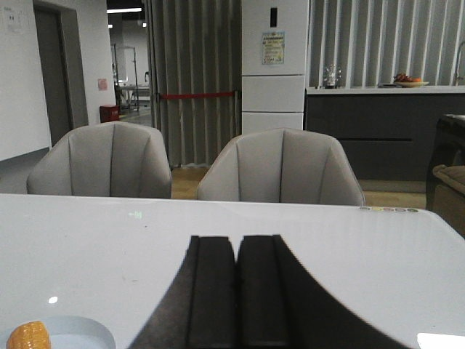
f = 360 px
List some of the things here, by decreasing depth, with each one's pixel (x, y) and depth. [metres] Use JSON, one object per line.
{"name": "gray upholstered chair", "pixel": [116, 158], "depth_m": 1.297}
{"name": "gray upholstered chair", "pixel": [276, 165], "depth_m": 1.112}
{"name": "fruit plate", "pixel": [65, 332], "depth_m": 0.475}

